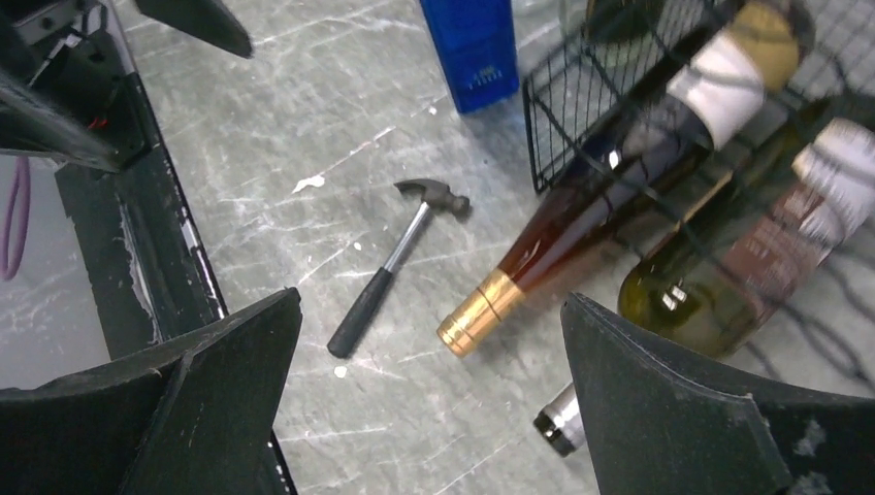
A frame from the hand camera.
Query: Which one, the gold cap near 481,312 or the hammer near 373,293, is farther from the gripper's fingertips?
Result: hammer
Query: Judging by the image, which way, down or up, should the silver cap near 564,416 go to reach the gold cap near 481,312?
Result: up
Query: The silver cap near 564,416 stays where it is. Does the hammer near 373,293 need to be moved left or right to reach it?
Result: right
